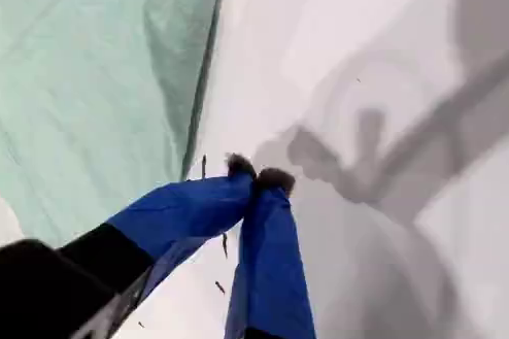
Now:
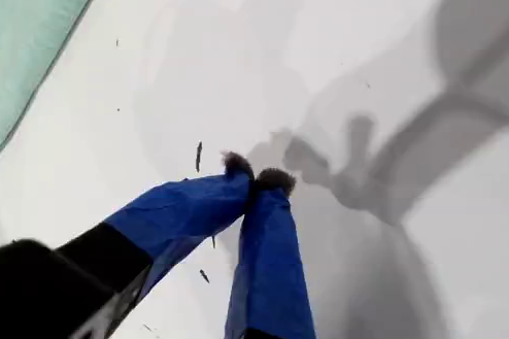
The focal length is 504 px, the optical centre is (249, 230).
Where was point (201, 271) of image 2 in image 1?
[216, 283]
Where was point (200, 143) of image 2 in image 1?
[204, 156]
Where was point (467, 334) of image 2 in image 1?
[485, 320]
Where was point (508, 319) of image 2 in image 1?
out of view
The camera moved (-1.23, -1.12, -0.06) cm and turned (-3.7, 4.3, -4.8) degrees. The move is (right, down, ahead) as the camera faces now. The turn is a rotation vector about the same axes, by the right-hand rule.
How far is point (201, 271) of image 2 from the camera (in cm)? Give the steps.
Match in image 1: (216, 283)
Lens distortion: small
With the camera's turn undone = (216, 283) rotated by (3.7, -4.3, 4.8) degrees = (175, 246)
Disparity in x = 175 - 201 = -26 px
Pixels from centre = 175 - 249 = -74 px
Depth = (focal length × move right - pixels from centre × move ahead) / disparity = (504 × (-1.23) - (-74) × (-0.06)) / (-26) = (-619.92 - 4.44) / (-26) = -624.36 / (-26) = 24.0 cm
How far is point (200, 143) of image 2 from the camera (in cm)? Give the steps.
Match in image 1: (204, 156)
Lens distortion: small
With the camera's turn undone = (204, 156) rotated by (3.7, -4.3, 4.8) degrees = (173, 116)
Disparity in x = 173 - 200 = -27 px
Pixels from centre = 173 - 249 = -76 px
Depth = (focal length × move right - pixels from centre × move ahead) / disparity = (504 × (-1.23) - (-76) × (-0.06)) / (-27) = (-619.92 - 4.56) / (-27) = -624.48 / (-27) = 23.1 cm
